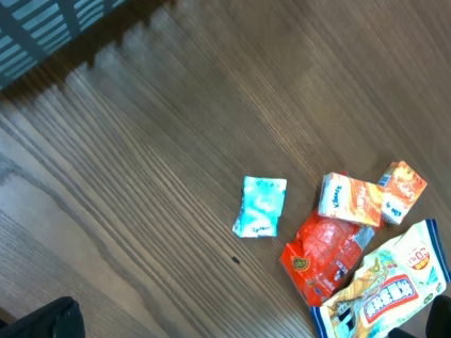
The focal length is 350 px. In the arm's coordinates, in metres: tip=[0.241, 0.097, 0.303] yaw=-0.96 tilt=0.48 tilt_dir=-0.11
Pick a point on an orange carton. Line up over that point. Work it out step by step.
Orange carton: at (402, 182)
Going straight down, the gripper lands at: (164, 194)
Error right in the picture: about 0.310 m
Error up in the picture: about 0.011 m
Picture right, in the arm's axes = (cos(yaw), sin(yaw)) = (cos(-0.96), sin(-0.96)) = (0.574, -0.819)
Picture up, in the arm's axes = (-sin(yaw), cos(yaw)) = (0.819, 0.574)
Move = error right * picture right + error up * picture up = 0.310 * (0.574, -0.819) + 0.011 * (0.819, 0.574) = (0.187, -0.248) m
Goal = tip + move = (0.241, 0.097) + (0.187, -0.248) = (0.428, -0.151) m
Distance to move = sqrt(0.187^2 + (-0.248)^2) = 0.311 m
Lined up already (within 0.02 m)? 0.311 >= 0.02, so no
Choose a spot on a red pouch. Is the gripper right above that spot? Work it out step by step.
Red pouch: at (320, 256)
Going straight down, the gripper lands at: (164, 194)
Error right in the picture: about 0.183 m
Error up in the picture: about -0.078 m
Picture right, in the arm's axes = (cos(yaw), sin(yaw)) = (cos(-0.96), sin(-0.96)) = (0.574, -0.819)
Picture up, in the arm's axes = (-sin(yaw), cos(yaw)) = (0.819, 0.574)
Move = error right * picture right + error up * picture up = 0.183 * (0.574, -0.819) + (-0.078) * (0.819, 0.574) = (0.041, -0.195) m
Goal = tip + move = (0.241, 0.097) + (0.041, -0.195) = (0.282, -0.098) m
Distance to move = sqrt(0.041^2 + (-0.195)^2) = 0.199 m
Lined up (within 0.02 m)? 0.199 >= 0.02, so no
